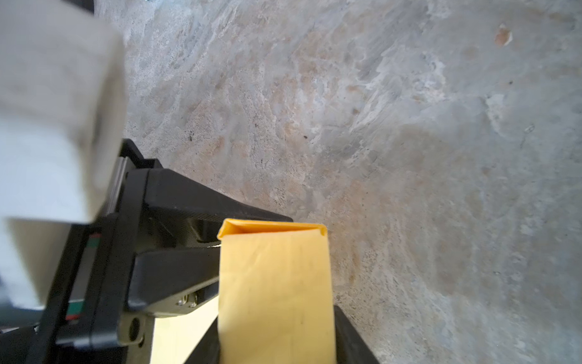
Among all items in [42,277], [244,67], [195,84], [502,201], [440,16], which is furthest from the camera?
[195,84]

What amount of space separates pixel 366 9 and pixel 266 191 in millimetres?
155

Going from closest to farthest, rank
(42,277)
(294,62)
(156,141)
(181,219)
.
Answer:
1. (42,277)
2. (181,219)
3. (294,62)
4. (156,141)

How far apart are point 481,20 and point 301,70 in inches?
4.66

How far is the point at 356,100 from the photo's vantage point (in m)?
0.171

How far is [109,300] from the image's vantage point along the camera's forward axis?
0.069 metres

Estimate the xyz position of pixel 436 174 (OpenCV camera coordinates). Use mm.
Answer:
(94, -4, 146)

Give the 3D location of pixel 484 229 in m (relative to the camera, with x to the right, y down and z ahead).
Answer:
(0.115, 0.027, 0.133)

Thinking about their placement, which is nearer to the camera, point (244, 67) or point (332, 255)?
point (332, 255)

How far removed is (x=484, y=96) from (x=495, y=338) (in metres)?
0.134

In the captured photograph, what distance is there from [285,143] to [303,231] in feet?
0.408

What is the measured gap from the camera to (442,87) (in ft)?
0.494

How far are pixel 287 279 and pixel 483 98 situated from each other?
158 mm

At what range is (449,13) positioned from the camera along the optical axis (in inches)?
6.07

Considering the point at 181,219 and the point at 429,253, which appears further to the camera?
the point at 429,253

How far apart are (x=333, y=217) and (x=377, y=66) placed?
11.1 cm

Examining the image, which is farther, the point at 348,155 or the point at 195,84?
the point at 195,84

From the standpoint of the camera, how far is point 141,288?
0.074 meters

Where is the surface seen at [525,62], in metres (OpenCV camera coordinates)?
(0.133, -0.063, 0.137)

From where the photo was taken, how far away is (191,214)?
9.9cm

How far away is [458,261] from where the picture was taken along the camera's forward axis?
136mm

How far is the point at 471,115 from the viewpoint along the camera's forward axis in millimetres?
143

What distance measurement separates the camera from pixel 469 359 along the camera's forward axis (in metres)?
0.128
